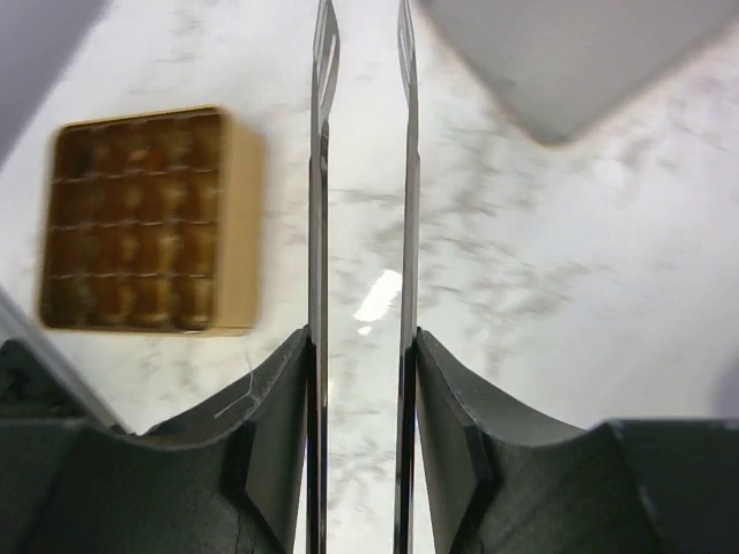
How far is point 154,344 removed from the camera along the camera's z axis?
0.41 metres

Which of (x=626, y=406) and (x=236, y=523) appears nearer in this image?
(x=236, y=523)

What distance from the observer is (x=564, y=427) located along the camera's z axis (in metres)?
0.07

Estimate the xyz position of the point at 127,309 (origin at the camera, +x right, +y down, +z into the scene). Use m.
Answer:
(-0.197, 0.026, 0.369)

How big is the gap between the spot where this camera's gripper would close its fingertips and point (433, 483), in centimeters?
5.3

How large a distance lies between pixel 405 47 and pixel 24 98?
42.0 centimetres

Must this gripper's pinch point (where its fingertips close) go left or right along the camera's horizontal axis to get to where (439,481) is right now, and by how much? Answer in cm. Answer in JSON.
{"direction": "right", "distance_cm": 1.8}

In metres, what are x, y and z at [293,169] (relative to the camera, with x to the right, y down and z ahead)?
(-0.063, -0.094, 0.389)

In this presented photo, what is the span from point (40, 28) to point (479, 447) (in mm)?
639

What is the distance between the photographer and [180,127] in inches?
14.59

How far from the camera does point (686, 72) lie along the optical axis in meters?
0.32

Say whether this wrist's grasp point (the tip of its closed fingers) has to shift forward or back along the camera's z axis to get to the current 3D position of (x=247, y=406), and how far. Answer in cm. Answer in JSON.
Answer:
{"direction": "back", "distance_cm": 6.4}

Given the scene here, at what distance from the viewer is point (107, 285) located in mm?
375

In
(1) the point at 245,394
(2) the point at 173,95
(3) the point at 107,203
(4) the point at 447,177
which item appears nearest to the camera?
(1) the point at 245,394

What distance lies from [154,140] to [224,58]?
10.8 cm

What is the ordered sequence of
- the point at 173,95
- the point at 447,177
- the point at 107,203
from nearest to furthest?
1. the point at 447,177
2. the point at 107,203
3. the point at 173,95

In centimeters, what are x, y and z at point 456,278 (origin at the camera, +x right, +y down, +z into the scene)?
(6.8, 0.0, 34.3)

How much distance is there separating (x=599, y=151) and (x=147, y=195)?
36.0cm

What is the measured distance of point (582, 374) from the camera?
0.31m

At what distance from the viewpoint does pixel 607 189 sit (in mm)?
322

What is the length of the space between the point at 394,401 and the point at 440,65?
0.889 ft

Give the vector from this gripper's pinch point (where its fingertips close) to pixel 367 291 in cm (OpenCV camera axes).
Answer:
(0.2, -1.0, 21.1)

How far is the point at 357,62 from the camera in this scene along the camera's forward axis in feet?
1.26

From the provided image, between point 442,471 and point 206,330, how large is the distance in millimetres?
272

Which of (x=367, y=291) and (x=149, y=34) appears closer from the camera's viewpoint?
(x=367, y=291)

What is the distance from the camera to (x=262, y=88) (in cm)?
40.7

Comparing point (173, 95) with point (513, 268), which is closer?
point (513, 268)
